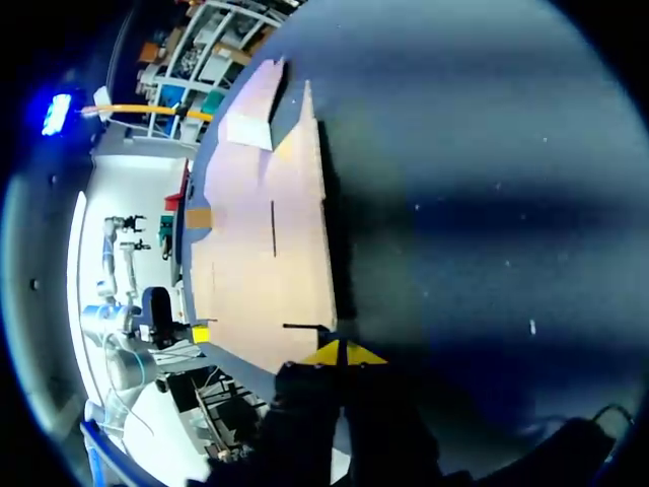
true distance the point at (436,223) to the cardboard seen at (265,245) = 12.6 cm
dist the point at (270,300) to the point at (161,195) = 359.7 cm
the point at (177,217) → the point at (338,201) length = 143.1 cm
camera-to-cardboard seen at (265,245) distance = 15.7 cm
the point at (338,201) distance from lens = 10.6 cm
